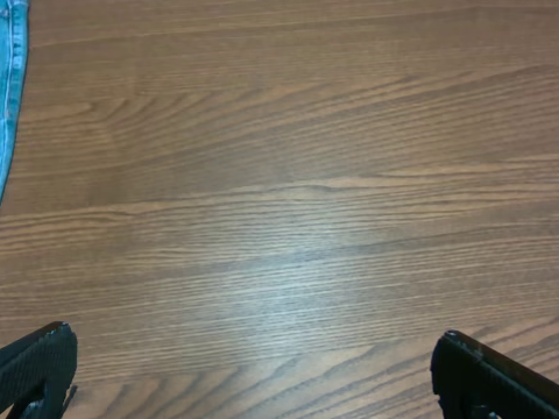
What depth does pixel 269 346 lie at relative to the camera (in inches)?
12.80

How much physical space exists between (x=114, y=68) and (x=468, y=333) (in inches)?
17.74

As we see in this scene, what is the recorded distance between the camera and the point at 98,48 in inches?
16.52

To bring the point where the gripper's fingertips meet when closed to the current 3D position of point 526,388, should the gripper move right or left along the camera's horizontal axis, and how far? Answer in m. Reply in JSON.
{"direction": "right", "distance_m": 0.049}

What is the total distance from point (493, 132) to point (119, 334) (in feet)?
1.44

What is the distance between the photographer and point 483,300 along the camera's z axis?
36.2cm

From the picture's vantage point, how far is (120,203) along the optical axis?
356mm

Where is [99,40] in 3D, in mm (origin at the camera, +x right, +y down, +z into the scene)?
(-209, -197, 425)

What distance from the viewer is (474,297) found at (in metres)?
0.36

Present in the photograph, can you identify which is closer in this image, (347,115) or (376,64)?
(347,115)

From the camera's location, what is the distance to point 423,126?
42.7 cm

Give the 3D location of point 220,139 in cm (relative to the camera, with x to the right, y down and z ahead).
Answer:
(-6.2, -7.4, 39.3)

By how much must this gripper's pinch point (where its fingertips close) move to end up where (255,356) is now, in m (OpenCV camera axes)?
(-0.014, 0.091, 0.226)

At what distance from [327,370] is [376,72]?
33.0cm

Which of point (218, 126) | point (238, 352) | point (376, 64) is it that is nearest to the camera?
point (238, 352)

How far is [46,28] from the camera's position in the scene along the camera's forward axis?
423 mm

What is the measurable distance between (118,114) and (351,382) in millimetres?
345

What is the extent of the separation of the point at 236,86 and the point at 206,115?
5.1 cm

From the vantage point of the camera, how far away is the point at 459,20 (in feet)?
1.62

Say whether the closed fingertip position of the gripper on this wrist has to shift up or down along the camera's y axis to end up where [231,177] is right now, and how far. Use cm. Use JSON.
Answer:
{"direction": "up", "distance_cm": 6.6}

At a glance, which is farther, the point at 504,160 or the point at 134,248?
the point at 504,160

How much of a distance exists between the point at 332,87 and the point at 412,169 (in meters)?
0.13

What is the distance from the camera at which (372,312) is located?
34.6cm

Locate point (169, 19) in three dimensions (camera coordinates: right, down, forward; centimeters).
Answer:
(-13.3, -22.9, 44.6)

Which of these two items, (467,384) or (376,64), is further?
(376,64)

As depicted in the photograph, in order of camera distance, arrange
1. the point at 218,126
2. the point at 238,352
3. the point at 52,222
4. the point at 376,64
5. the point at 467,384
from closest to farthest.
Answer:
the point at 467,384, the point at 238,352, the point at 52,222, the point at 218,126, the point at 376,64

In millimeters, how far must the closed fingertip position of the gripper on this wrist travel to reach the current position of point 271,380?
246
